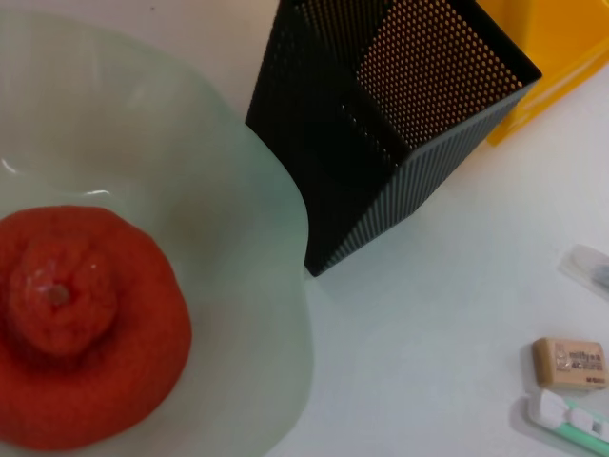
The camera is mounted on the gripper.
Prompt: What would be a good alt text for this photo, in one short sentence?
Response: A rounded red object sits in a pale green dish beside a black mesh holder on a white table.

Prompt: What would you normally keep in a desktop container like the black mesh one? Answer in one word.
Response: Pens

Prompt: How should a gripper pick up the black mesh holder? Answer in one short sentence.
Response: Grip it gently by one wall at the open rim so the mesh doesn't bend.

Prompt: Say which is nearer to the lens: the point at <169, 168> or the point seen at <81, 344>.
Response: point seen at <81, 344>

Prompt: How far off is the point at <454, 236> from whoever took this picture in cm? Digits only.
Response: 31.0

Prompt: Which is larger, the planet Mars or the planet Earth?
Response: Earth is larger

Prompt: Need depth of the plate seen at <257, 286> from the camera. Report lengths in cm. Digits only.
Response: 22.5

